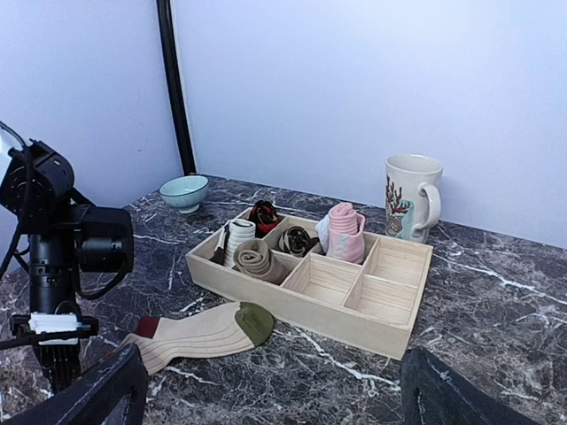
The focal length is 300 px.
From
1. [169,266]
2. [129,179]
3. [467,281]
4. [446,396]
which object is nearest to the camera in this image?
[446,396]

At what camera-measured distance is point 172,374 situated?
0.971 ft

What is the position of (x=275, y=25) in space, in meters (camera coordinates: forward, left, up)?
(0.585, -0.001, 0.416)

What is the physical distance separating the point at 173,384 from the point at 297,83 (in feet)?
1.977

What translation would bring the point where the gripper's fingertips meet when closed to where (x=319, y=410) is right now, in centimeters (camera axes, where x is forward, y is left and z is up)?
(15.6, -4.3, -13.9)

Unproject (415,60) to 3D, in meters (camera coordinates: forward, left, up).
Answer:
(0.462, -0.254, 0.276)

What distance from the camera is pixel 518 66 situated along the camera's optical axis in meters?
0.355

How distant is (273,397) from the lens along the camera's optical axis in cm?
26.7

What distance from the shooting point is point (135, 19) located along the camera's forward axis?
0.668 m

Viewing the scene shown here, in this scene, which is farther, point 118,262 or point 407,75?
point 407,75

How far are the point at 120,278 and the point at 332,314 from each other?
9.29 inches

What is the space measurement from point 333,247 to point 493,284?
0.256m

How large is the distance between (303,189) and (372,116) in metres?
0.253

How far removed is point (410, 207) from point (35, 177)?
0.468m

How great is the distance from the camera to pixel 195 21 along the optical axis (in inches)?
27.55

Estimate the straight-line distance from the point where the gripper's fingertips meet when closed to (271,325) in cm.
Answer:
27.2

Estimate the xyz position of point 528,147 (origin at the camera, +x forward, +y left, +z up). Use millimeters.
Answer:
(400, -451, 117)

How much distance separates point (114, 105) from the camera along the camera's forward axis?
693mm

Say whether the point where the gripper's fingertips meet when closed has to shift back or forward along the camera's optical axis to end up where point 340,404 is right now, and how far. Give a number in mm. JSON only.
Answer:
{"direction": "forward", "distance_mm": 158}

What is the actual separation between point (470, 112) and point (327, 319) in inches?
17.07

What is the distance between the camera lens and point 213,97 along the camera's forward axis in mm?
778

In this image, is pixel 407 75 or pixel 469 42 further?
pixel 407 75

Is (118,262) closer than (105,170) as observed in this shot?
Yes

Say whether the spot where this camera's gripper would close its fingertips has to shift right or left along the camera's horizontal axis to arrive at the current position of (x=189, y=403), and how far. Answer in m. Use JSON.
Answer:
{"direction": "left", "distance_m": 0.089}

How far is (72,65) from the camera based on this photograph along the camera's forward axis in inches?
22.14

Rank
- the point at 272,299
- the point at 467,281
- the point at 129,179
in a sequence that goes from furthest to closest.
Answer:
1. the point at 129,179
2. the point at 467,281
3. the point at 272,299

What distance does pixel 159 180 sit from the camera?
2.847 feet
